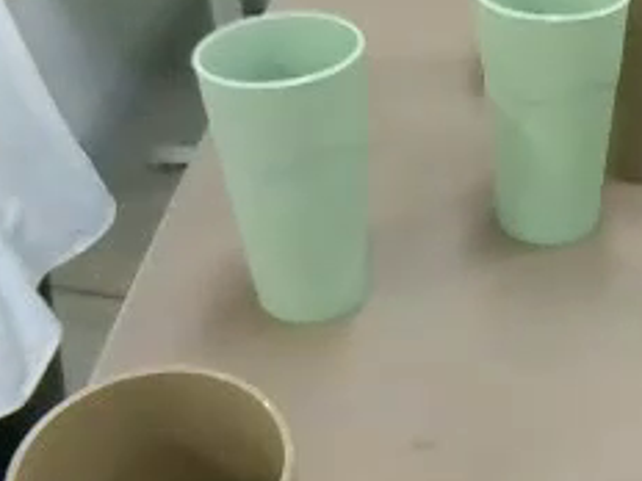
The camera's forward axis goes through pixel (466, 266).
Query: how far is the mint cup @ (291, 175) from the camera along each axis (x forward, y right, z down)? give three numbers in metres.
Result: (0.504, -0.090, -0.047)
